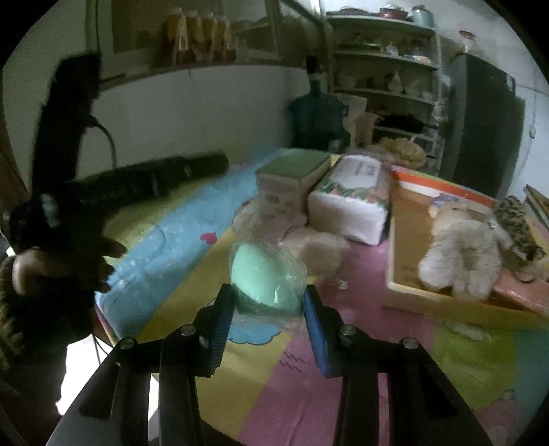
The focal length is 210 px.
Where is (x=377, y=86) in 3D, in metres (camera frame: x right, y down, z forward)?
(0.947, -1.311, 1.356)

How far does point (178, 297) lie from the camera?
19.8cm

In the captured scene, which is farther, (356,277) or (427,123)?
(427,123)

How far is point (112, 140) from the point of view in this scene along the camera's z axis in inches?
11.27

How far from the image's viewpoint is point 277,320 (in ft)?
0.358

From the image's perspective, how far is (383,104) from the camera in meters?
1.526

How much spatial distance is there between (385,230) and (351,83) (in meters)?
1.868

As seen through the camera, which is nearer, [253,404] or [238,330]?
[253,404]

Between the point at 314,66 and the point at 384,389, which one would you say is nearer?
the point at 384,389

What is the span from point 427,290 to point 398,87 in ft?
6.235

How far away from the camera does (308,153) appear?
0.269 m

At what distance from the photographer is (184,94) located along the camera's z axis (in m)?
0.400

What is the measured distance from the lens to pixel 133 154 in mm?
341

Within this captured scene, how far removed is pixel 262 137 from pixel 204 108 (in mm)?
326

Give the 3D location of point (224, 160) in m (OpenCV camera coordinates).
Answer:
(-0.035, -0.055, 0.150)

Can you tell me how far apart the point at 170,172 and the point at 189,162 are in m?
0.024

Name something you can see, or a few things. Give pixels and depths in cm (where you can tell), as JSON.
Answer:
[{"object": "tissue pack", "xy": [353, 202], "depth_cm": 19.5}, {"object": "open cardboard box", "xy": [405, 240], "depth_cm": 21.0}, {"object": "colourful cartoon bedsheet", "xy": [275, 395], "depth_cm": 12.1}, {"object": "grey plush toy", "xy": [460, 254]}]

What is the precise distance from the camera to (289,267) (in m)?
0.117
